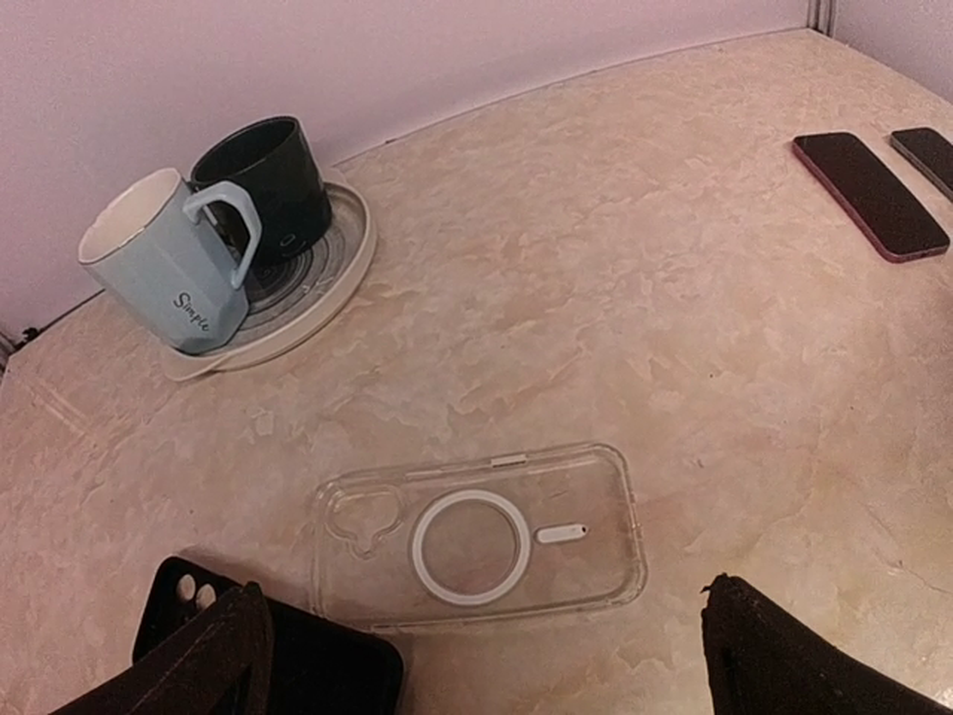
Query: In a horizontally flipped print of this photo, which half, right or left, should you tell a friend to check for the black phone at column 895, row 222? Return JSON.
Result: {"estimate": "left"}
Query: Where, left or right, would the black phone be in a top-bottom flipped copy of the picture? Return JSON.
Result: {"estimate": "right"}
Query: Is the black mug lost if only the right half of the frame is kept? Return JSON.
Result: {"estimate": "yes"}
Query: Suppose the black mug was the goal and the gripper had been traveling to the left as the camera sees it. Has it stopped short or overshot? Return JSON.
Result: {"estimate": "stopped short"}
